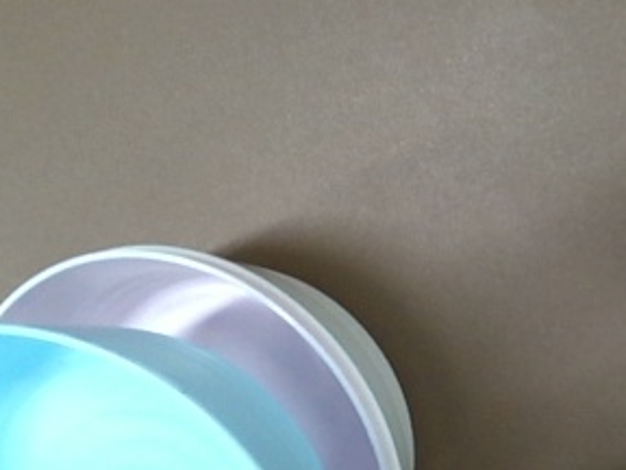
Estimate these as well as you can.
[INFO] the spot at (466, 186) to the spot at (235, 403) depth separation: 2.4 in.
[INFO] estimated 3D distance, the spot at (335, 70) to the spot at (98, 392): 3.9 in.
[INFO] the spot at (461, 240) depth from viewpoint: 8.4 in.
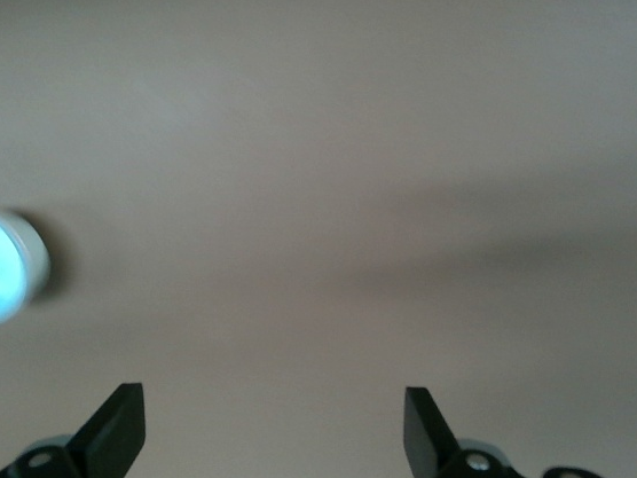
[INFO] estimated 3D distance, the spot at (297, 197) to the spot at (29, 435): 19.0 in.
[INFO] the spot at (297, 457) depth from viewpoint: 22.1 in.
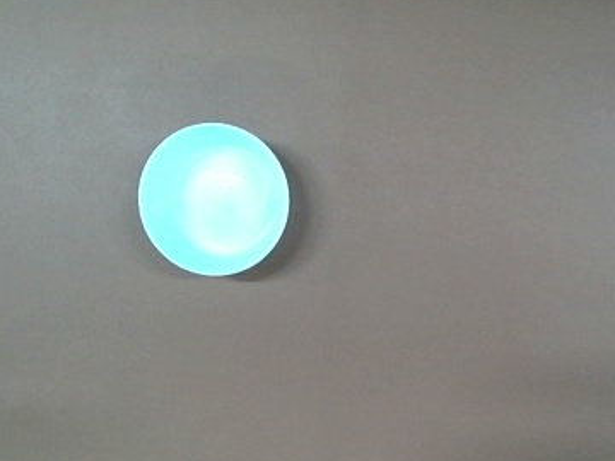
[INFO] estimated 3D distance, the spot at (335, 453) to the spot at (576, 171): 12.6 in.
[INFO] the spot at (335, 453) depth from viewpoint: 22.4 in.
